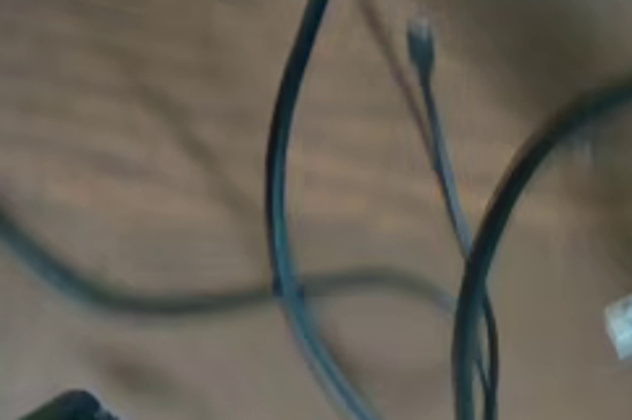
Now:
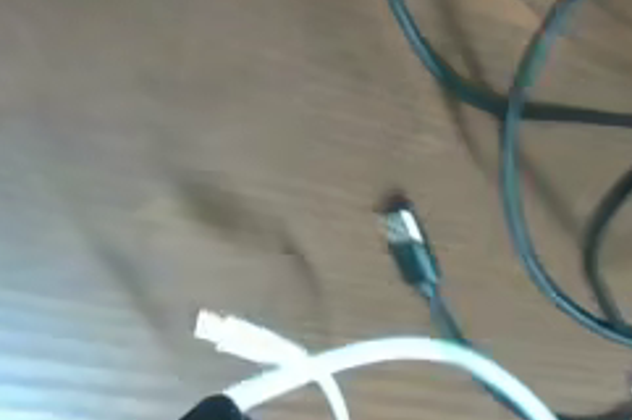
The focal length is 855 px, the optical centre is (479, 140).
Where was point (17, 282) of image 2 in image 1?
out of view
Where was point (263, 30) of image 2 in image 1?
out of view
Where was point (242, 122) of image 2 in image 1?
out of view
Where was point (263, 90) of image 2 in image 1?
out of view
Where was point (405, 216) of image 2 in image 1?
out of view
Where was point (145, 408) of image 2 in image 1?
out of view
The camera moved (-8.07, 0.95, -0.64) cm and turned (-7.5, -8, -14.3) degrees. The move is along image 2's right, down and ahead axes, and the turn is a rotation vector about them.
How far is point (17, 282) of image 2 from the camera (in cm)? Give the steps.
Match in image 1: out of view, so can't triangulate
Depth ≈ 24.2 cm
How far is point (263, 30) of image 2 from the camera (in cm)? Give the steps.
Match in image 1: out of view, so can't triangulate
Depth ≈ 28.0 cm
